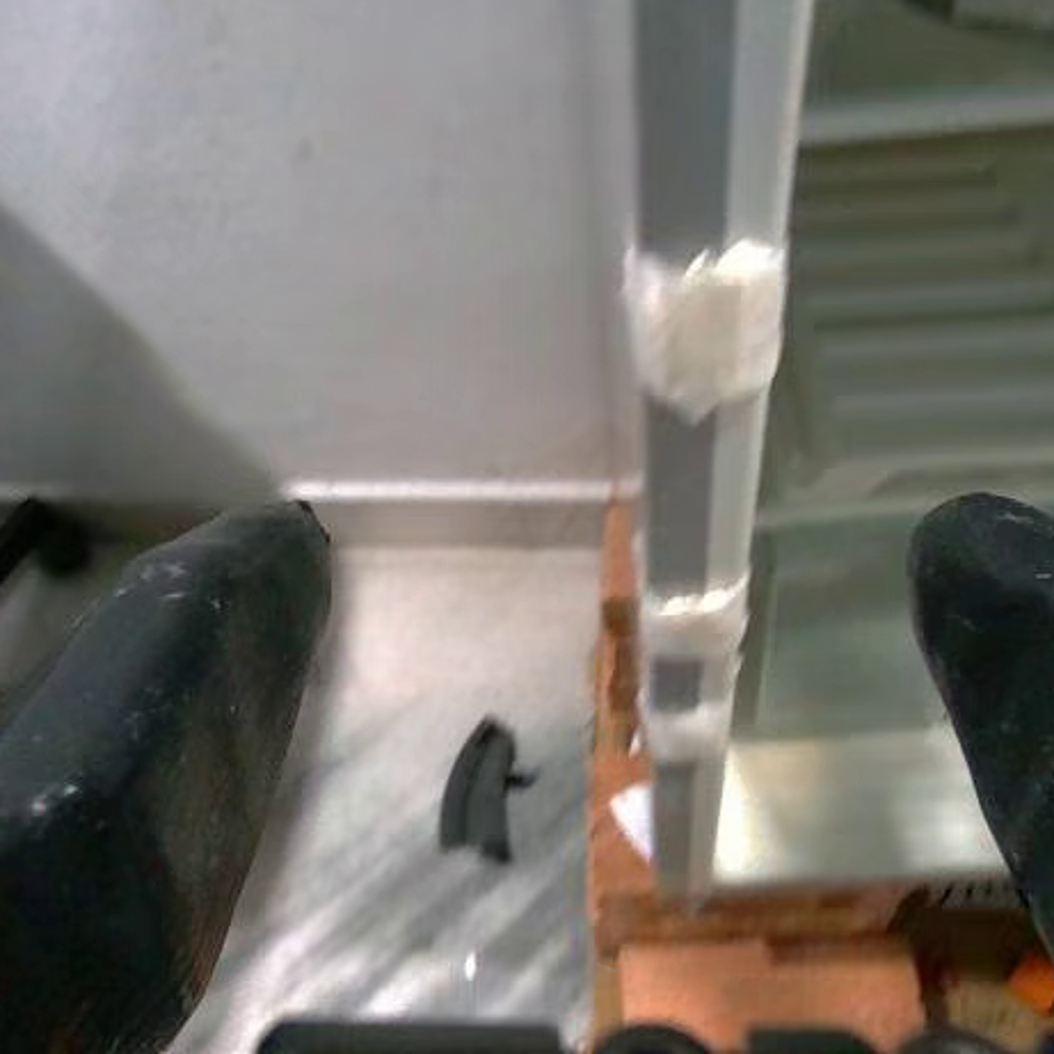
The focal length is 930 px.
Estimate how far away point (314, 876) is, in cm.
79.5
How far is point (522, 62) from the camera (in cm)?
61.5
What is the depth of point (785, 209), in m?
0.193
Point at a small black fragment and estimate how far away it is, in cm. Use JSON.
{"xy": [478, 785], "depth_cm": 82.8}
